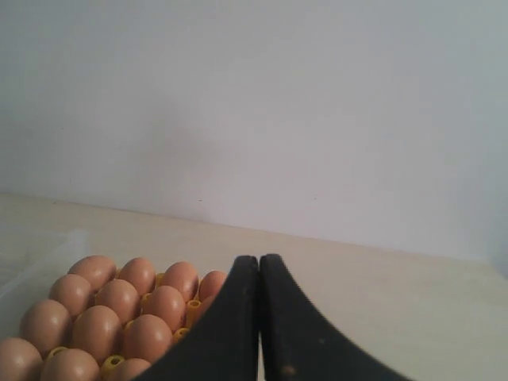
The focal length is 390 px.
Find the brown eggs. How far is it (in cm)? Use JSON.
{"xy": [120, 305], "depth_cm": 38.3}
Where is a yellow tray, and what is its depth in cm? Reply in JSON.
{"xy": [192, 312], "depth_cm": 41.0}
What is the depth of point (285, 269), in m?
0.103
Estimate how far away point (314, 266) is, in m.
0.636
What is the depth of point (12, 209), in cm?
69.1
